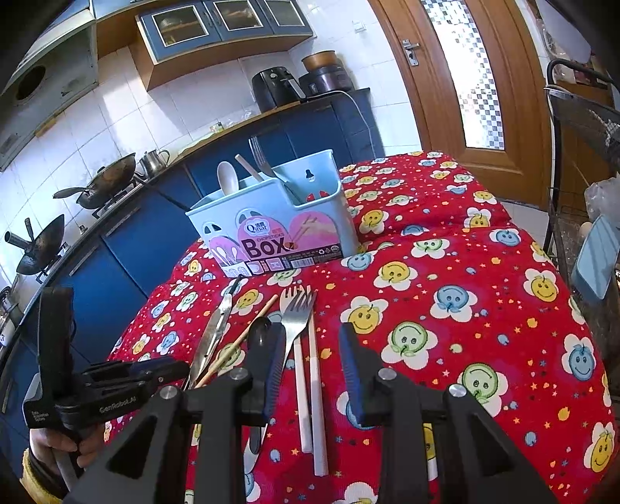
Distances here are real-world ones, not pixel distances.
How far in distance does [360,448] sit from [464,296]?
0.134 metres

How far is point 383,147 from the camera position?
1.454 m

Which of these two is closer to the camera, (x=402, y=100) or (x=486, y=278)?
(x=486, y=278)

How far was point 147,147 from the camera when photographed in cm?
91.1

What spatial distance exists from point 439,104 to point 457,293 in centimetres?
141.4

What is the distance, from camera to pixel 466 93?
819 mm

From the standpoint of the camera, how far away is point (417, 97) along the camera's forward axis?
1033 millimetres

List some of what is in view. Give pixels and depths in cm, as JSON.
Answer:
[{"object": "fork", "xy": [265, 168], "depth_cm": 26.0}, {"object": "white spoon", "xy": [227, 176], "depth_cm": 27.8}, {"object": "white-handled forks", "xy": [301, 310], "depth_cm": 20.7}]

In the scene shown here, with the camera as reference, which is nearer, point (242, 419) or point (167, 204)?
point (242, 419)

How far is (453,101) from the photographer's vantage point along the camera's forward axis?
90.4cm

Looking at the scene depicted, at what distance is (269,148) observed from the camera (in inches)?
35.29

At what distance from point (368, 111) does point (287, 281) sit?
4.914 ft

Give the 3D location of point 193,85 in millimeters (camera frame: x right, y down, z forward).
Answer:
(-684, -1070, 948)

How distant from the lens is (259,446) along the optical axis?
127 mm

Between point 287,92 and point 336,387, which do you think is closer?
point 336,387

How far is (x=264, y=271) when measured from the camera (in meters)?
0.293

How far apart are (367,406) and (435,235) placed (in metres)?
0.228

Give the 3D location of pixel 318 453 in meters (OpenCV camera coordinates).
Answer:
(0.004, 0.108, 0.110)
